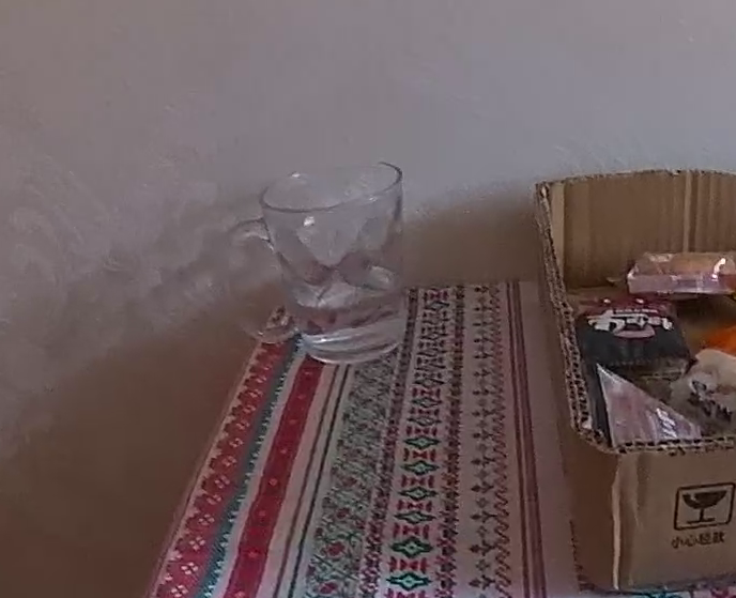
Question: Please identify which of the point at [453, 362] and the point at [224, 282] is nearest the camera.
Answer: the point at [453, 362]

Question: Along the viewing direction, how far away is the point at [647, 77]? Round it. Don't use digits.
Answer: seventeen inches

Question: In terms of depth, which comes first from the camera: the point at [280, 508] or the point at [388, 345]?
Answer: the point at [280, 508]

